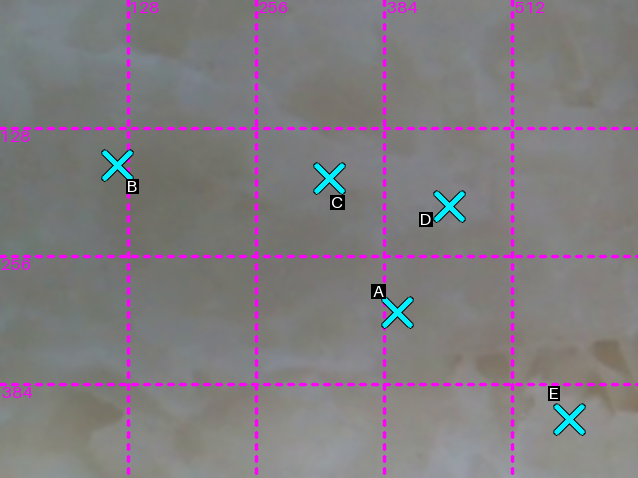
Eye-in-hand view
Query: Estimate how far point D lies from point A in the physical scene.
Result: ~1 inch
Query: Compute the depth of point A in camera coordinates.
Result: ~6 inches
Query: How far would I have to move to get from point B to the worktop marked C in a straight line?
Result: ~2 inches
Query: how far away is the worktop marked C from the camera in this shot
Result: ~6 inches
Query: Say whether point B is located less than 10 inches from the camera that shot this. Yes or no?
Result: yes
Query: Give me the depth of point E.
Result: ~7 inches
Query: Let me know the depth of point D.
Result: ~6 inches
